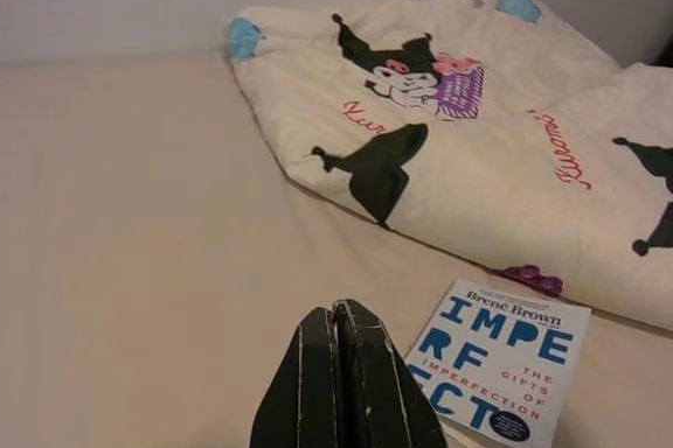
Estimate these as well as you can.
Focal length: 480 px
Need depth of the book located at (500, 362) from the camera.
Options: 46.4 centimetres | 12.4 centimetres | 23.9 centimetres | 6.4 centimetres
46.4 centimetres
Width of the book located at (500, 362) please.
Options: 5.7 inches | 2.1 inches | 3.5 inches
5.7 inches
